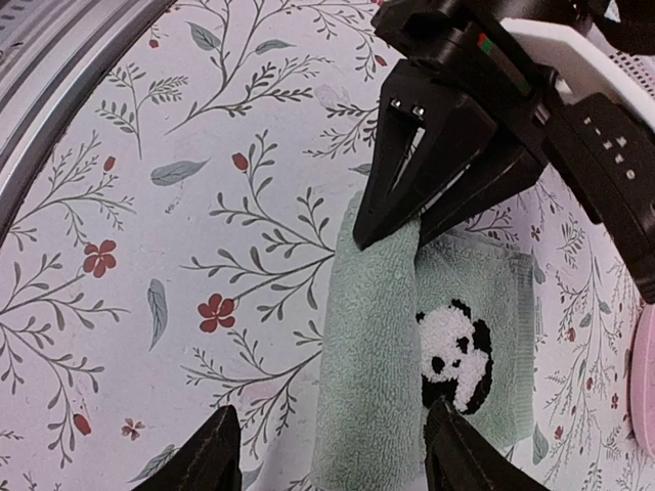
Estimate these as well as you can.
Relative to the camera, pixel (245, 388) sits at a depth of 14.7 cm.
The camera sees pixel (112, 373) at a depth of 12.9 cm.
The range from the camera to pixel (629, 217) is 5.1 cm.
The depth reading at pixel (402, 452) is 11.2 cm.
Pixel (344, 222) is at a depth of 17.8 cm.
